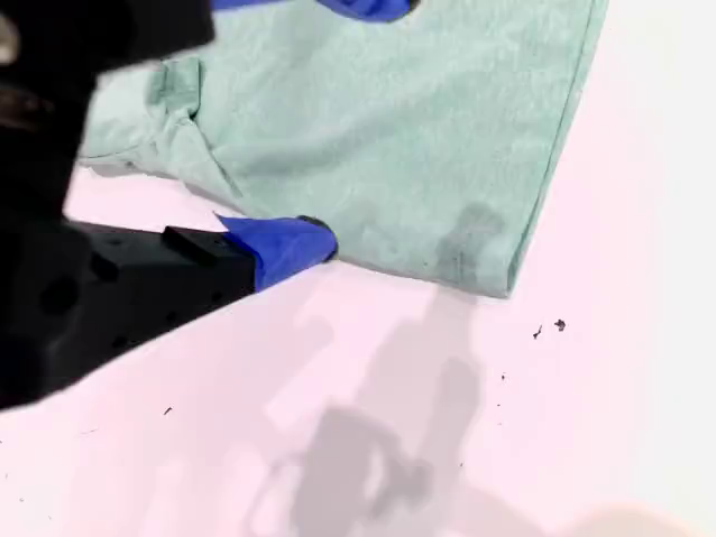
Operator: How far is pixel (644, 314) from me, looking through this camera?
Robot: 130 mm.
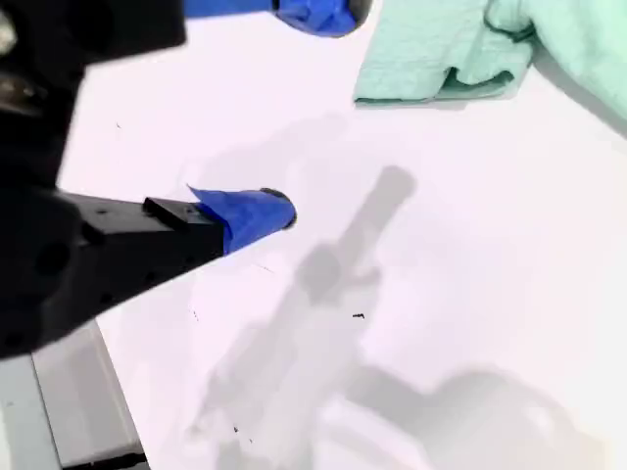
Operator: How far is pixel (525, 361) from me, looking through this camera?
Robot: 127 mm.
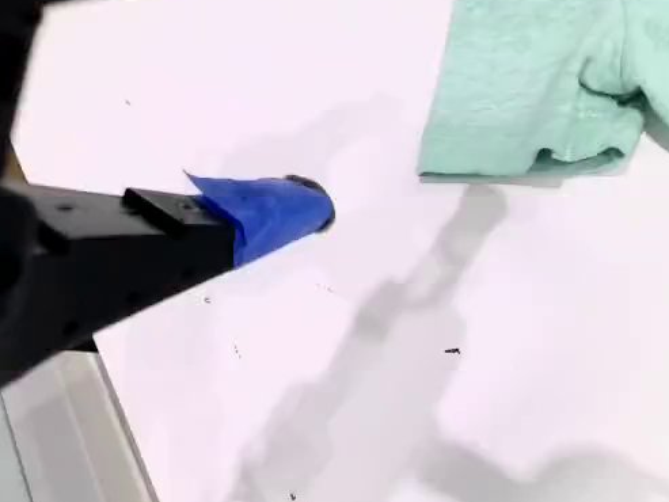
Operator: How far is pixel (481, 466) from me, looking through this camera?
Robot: 169 mm.
